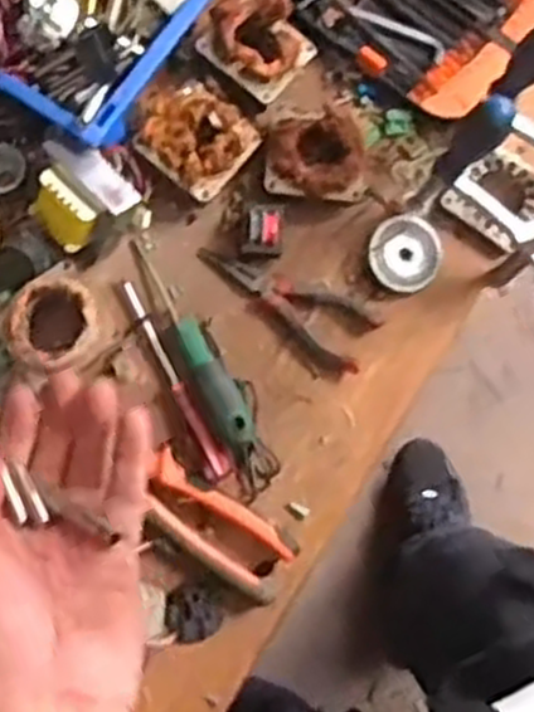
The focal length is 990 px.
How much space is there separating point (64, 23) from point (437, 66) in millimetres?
334

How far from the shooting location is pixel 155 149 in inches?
31.08

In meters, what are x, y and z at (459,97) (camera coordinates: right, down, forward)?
(0.166, -0.226, 0.852)

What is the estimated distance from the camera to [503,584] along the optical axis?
30.93 inches

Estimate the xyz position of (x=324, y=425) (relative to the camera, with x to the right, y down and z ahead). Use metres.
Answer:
(0.044, 0.052, 0.819)

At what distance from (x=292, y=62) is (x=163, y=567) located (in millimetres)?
421

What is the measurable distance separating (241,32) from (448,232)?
247 mm

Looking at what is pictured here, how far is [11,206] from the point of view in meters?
0.811

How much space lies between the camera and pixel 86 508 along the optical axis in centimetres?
41.6

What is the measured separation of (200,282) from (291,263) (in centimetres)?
7.8

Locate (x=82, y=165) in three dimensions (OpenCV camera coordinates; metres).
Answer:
(-0.147, -0.152, 0.762)

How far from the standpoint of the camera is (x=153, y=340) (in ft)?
2.670

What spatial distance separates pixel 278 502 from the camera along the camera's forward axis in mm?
802

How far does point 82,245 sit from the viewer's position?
31.01 inches

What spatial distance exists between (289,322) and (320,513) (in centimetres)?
15.0

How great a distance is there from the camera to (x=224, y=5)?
820 mm

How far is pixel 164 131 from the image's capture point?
78.9cm
